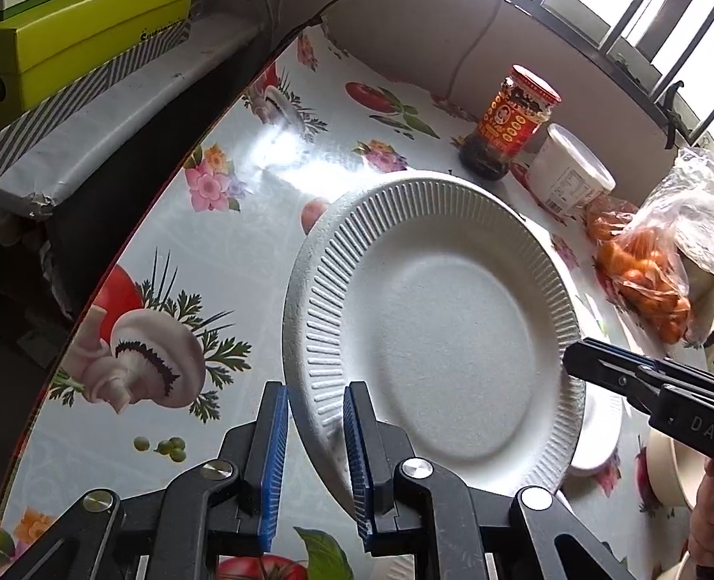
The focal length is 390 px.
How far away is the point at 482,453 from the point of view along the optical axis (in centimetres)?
15.6

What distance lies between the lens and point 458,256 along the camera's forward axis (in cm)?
18.8

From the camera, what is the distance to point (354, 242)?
153mm

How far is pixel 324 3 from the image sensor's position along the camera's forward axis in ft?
1.55

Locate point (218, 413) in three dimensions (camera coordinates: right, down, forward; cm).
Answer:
(-6.8, 6.2, 18.0)

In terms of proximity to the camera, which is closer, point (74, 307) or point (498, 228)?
point (498, 228)

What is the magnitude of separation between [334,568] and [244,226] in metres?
0.21

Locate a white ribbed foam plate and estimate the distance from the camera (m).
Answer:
(442, 326), 0.170 m

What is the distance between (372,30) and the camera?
50.0cm

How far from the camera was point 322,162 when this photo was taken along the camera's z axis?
0.33 m

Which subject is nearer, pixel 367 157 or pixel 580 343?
pixel 580 343

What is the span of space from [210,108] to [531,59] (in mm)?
501

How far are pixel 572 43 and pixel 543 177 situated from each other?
0.28m

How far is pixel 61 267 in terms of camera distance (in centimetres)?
29.4

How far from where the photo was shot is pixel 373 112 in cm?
42.5

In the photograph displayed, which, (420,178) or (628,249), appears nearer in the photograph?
(420,178)

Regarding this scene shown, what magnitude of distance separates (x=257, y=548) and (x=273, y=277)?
0.617 ft

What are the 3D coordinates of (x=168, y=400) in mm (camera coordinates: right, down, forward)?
(-92, 55, 172)
